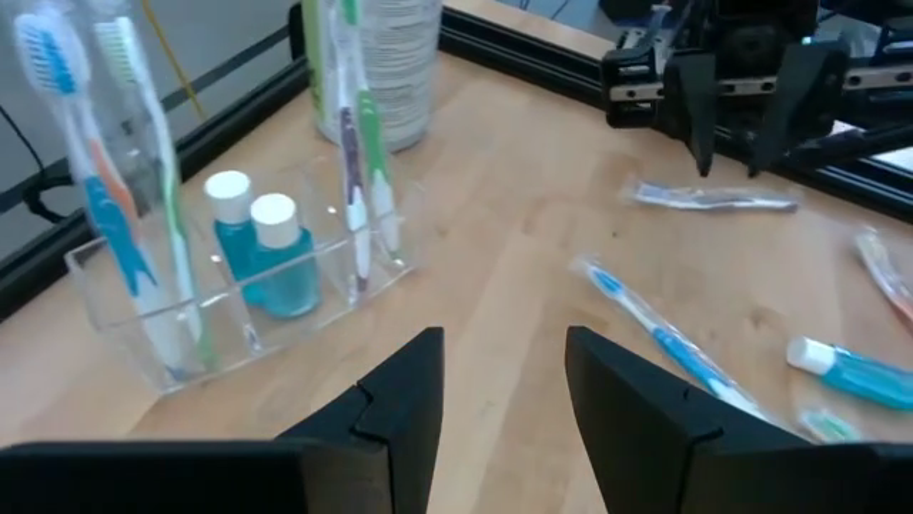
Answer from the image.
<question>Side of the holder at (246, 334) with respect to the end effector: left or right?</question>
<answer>left</answer>
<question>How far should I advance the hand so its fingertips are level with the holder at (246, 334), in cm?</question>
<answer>Looks like 14.9 cm.</answer>
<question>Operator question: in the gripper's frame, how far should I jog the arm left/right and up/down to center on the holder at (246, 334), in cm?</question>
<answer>The sideways and vertical offset from the gripper's axis to the holder at (246, 334) is 14.0 cm to the left and 8.1 cm down.</answer>
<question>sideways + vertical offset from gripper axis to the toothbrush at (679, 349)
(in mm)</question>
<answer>Move 146 mm to the right and 115 mm down.</answer>
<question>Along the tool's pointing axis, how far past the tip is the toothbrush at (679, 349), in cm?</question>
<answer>Around 19.2 cm forward.</answer>
